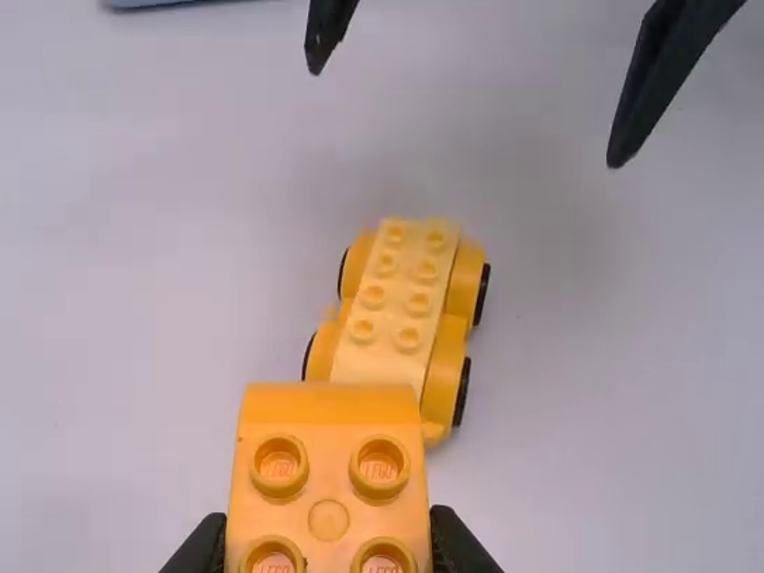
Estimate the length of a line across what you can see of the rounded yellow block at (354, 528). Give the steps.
Real size ≈ 3.2 cm
Edge pixels: (227, 528), (429, 528)
Apparent size = 429 - 227 = 202 px
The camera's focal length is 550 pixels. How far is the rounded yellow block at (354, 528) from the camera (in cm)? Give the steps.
Depth = focal length * real size / apparent size = 550 * 3.2 / 202 = 8.7 cm
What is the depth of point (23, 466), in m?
0.226
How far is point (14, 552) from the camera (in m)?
0.206
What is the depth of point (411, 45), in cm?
37.6
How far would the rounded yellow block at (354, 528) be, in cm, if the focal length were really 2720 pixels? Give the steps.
Depth = focal length * real size / apparent size = 2720 * 3.2 / 202 = 43.1 cm
